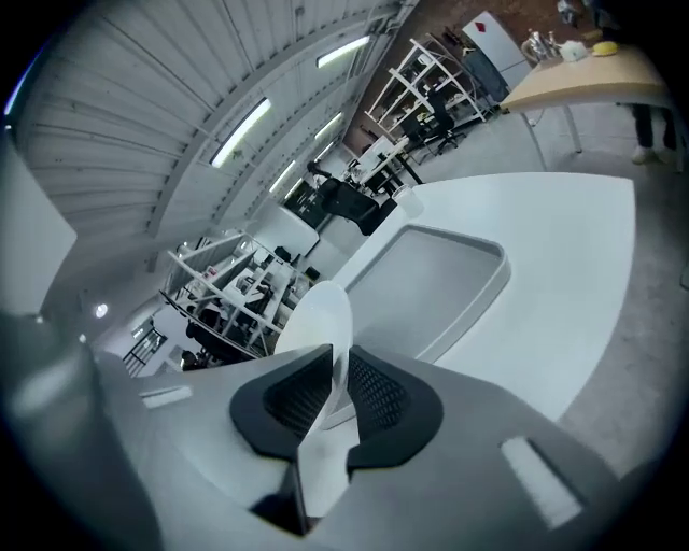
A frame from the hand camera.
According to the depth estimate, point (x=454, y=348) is 13.3 cm from the camera.
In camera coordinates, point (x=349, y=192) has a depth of 153.4 cm.
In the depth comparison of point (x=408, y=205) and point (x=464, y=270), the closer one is point (x=464, y=270).
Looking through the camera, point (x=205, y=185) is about 194.1 cm away.
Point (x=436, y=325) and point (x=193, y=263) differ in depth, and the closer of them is point (x=436, y=325).
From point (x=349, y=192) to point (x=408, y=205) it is 133.7 cm.
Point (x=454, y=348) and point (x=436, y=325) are 2.9 cm apart.
